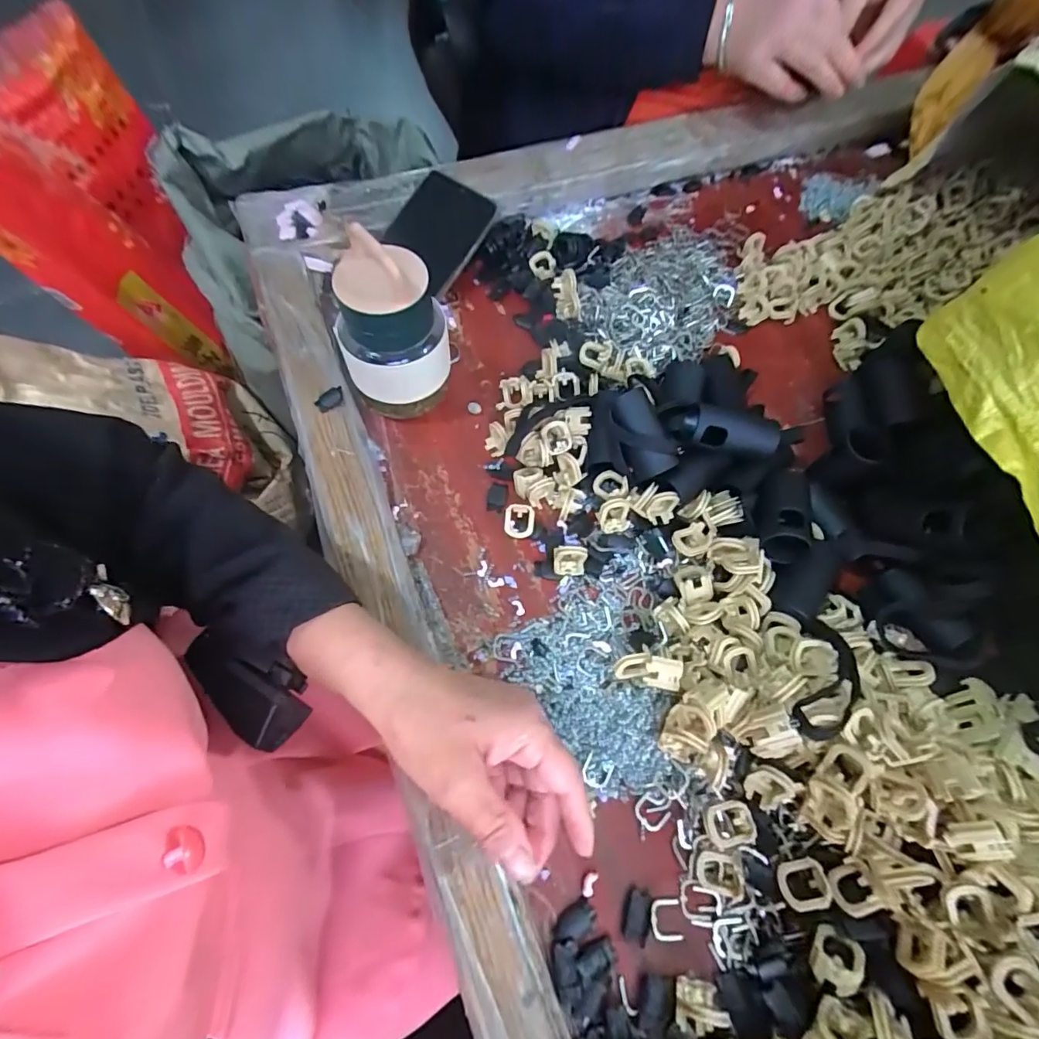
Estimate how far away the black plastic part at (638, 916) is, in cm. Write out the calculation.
Edge pixels: (639, 886), (633, 943)
True size ~ 3.2 cm
Size in the image = sqrt((639 - 633)**2 + (943 - 886)**2) = 57 px
Focal length ~ 490 px
Depth = focal length * true size / size in the image = 490 * 3.2 / 57 = 27.5 cm
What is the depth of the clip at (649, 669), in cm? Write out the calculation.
Edge pixels: (616, 662), (682, 678)
True size ~ 4.2 cm
Size in the image = sqrt((682 - 616)**2 + (678 - 662)**2) = 68 px
Depth = focal length * true size / size in the image = 490 * 4.2 / 68 = 30.3 cm
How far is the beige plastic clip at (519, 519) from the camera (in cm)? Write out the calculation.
Edge pixels: (519, 503), (519, 539)
True size ~ 2.7 cm
Size in the image = 539 - 503 = 36 px
Depth = focal length * true size / size in the image = 490 * 2.7 / 36 = 36.8 cm
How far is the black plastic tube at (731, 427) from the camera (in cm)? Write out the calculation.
Edge pixels: (667, 418), (781, 442)
True size ~ 8.6 cm
Size in the image = sqrt((781 - 667)**2 + (442 - 418)**2) = 116 px
Depth = focal length * true size / size in the image = 490 * 8.6 / 116 = 36.3 cm
